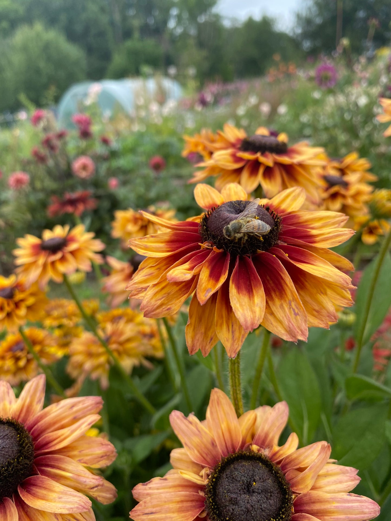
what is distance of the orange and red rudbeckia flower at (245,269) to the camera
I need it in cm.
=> 15.4 cm
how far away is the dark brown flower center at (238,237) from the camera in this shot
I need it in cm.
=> 15.2 cm
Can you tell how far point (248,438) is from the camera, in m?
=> 0.157 m
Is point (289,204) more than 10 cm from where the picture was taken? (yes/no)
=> yes
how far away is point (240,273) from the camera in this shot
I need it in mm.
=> 153 mm
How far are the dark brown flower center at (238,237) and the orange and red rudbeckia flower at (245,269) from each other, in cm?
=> 1.0 cm
